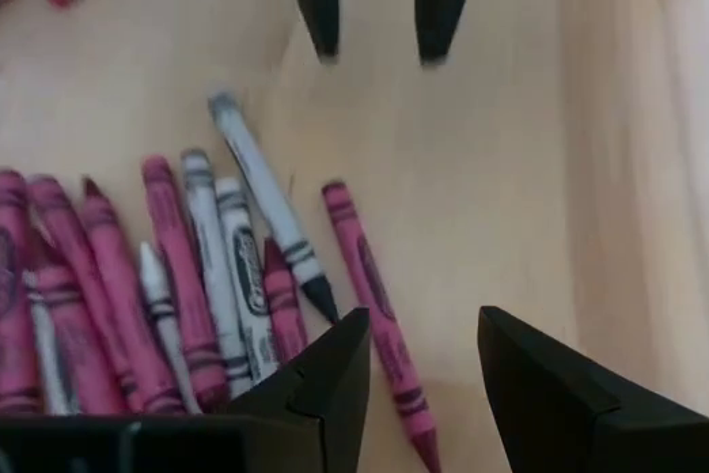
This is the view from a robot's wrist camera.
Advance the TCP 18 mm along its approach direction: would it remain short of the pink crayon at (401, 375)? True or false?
False

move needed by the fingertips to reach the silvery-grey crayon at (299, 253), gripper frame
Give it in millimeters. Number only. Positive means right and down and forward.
-38, -7, 28

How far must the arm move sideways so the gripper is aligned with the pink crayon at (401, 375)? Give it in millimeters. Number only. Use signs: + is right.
-7

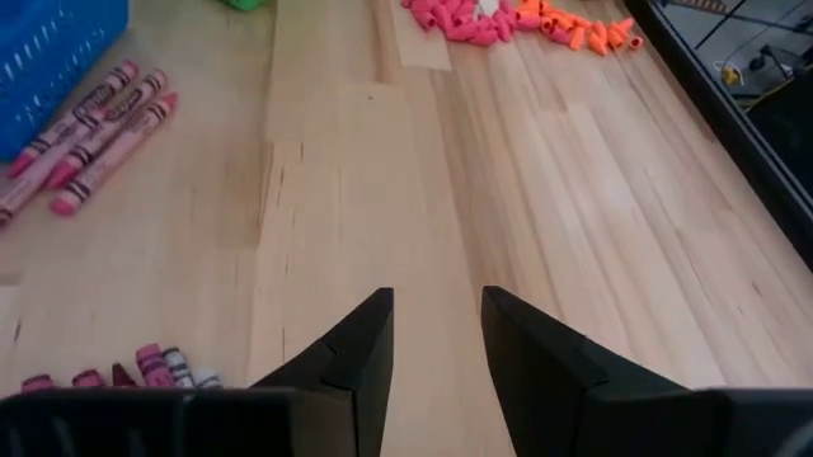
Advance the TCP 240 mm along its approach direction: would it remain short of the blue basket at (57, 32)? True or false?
False

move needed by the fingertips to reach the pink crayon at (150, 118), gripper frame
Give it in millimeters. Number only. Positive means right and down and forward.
-149, -35, 133

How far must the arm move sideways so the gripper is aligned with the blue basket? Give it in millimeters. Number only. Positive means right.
-177

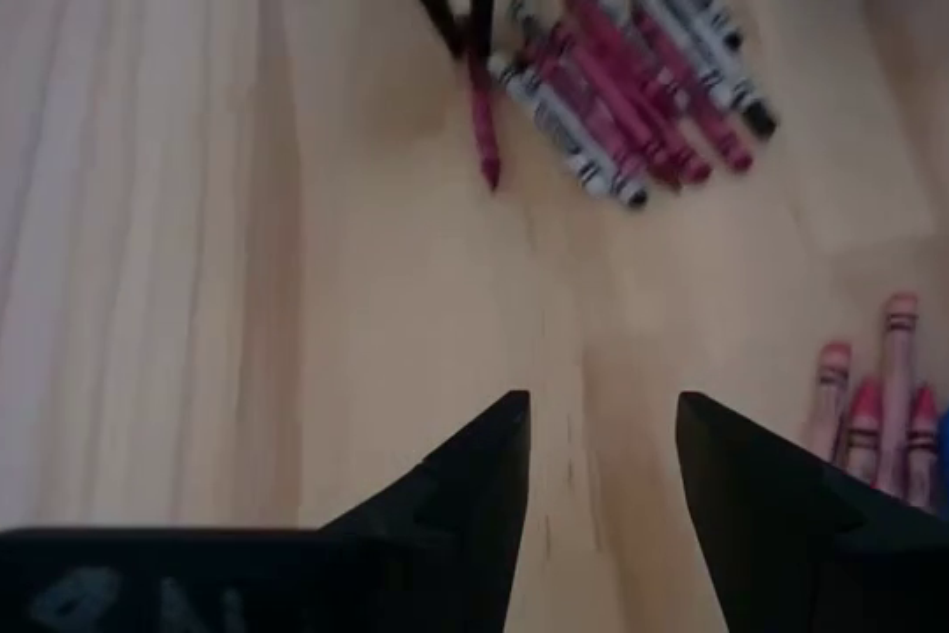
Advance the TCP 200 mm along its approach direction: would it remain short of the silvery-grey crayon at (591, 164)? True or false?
False

